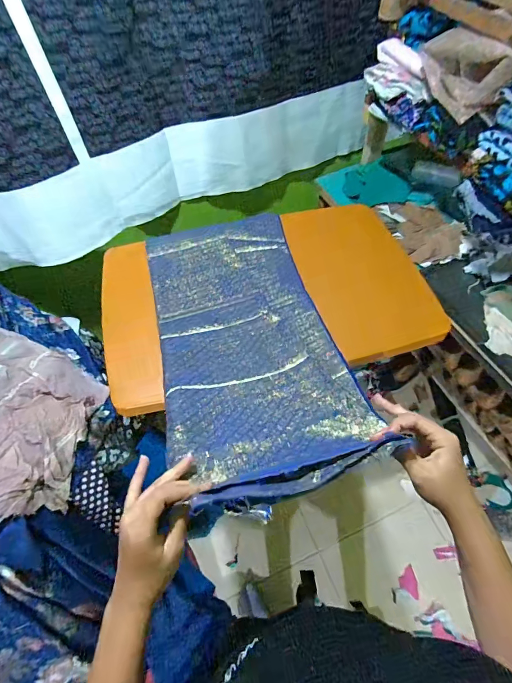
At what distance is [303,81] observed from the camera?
1064 millimetres

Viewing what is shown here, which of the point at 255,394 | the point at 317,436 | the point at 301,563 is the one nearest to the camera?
the point at 317,436

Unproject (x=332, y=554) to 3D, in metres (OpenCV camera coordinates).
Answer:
(0.253, 0.709, 1.187)

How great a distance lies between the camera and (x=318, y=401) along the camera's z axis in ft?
1.60

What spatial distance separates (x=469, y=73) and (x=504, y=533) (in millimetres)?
1371

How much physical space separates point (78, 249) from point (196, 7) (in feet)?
2.19

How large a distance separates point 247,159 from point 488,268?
0.79m

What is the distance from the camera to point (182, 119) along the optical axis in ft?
3.26

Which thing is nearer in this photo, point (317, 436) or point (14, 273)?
point (317, 436)

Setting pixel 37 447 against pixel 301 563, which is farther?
pixel 301 563

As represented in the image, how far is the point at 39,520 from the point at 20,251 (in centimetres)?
72.5

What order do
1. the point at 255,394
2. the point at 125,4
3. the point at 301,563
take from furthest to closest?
the point at 301,563, the point at 125,4, the point at 255,394

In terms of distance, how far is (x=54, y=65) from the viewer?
759 mm

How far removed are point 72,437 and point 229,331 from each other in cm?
39.7

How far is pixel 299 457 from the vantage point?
0.40 m

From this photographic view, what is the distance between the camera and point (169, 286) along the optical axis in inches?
32.60

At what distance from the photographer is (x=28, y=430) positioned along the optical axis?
68.2 centimetres

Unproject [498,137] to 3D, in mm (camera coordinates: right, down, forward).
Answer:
(499, -421, 736)

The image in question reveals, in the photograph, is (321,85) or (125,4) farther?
(321,85)

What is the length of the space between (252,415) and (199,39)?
0.92m

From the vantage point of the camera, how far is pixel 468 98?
78.5 cm

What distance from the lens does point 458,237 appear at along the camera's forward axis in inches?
41.47

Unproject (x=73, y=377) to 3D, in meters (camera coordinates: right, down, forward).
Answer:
(-0.420, 0.083, 0.823)
